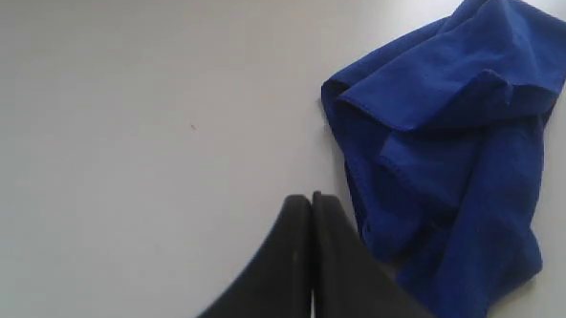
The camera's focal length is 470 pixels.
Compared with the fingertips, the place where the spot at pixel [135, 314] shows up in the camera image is lower.
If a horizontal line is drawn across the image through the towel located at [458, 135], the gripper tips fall below it.
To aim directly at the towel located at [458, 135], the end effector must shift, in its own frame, down.
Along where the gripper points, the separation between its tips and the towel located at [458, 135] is 20.6 centimetres.
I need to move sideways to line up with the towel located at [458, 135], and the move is 10.8 centimetres to the right.
